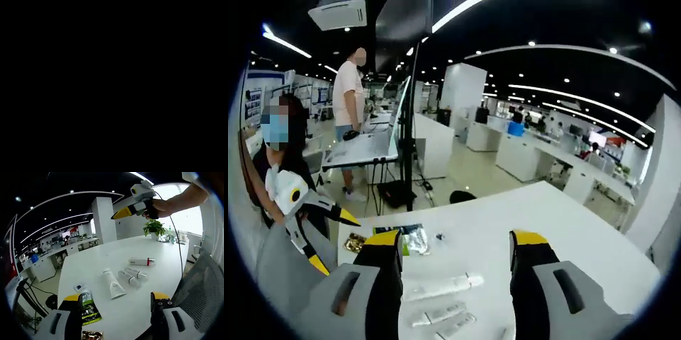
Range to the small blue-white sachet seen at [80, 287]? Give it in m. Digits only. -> 0.31
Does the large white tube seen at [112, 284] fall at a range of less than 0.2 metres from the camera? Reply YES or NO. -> NO
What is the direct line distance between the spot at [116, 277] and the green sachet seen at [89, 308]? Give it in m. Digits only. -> 0.20
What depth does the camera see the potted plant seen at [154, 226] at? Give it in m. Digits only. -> 0.98
